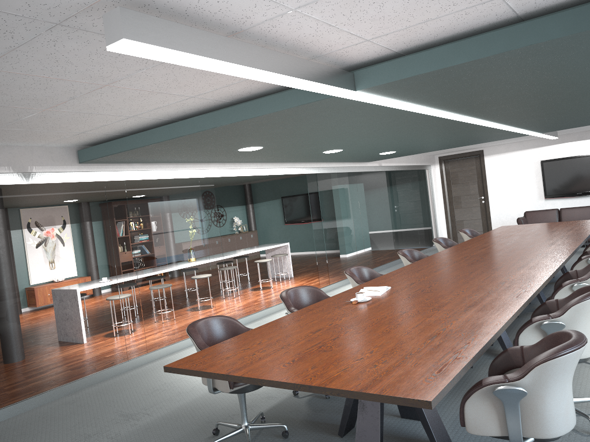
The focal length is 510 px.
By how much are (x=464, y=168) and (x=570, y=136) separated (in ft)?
7.42

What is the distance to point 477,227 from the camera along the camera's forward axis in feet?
38.6

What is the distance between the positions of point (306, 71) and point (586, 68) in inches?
71.9

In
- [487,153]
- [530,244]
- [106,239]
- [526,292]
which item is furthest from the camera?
[487,153]

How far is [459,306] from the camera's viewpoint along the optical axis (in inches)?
119

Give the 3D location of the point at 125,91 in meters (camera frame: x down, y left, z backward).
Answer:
(-0.75, 0.98, -2.96)

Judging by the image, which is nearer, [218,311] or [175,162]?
[175,162]

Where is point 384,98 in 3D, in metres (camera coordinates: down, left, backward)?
(-0.79, -0.58, -3.29)

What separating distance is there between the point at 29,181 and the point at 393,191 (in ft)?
24.1

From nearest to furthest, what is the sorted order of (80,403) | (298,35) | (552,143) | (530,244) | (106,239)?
(298,35) → (80,403) → (106,239) → (530,244) → (552,143)

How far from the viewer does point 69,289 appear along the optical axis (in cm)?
461

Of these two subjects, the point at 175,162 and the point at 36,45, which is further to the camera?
the point at 175,162

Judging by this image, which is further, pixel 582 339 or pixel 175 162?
pixel 175 162

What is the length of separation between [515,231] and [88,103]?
576cm

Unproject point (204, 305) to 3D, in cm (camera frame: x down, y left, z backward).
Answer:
(98, 105, -592)

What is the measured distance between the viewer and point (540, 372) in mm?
1932

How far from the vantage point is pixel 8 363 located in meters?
4.14

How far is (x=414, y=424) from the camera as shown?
3.12m

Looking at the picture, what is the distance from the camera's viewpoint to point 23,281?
14.1 ft

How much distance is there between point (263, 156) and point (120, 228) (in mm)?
1839

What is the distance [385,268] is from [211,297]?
4566 mm

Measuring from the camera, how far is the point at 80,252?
186 inches

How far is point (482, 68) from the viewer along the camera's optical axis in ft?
9.10
